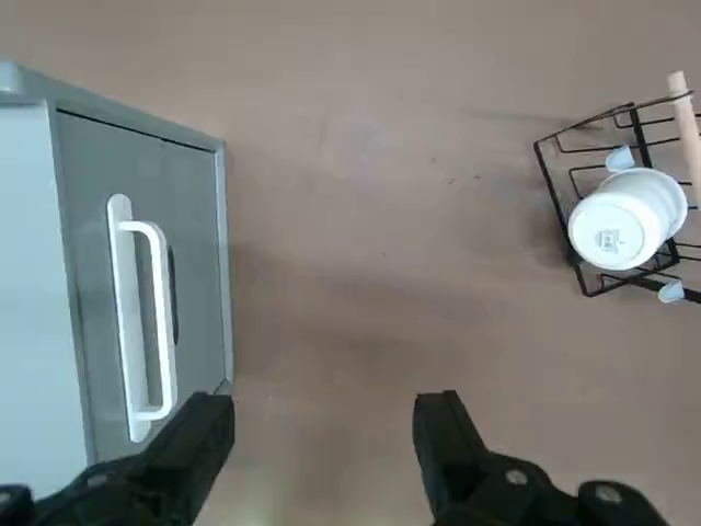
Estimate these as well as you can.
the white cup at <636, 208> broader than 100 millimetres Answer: No
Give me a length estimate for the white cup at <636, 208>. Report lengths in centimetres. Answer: 12.0 centimetres
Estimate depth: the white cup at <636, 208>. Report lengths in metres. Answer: 0.411 metres
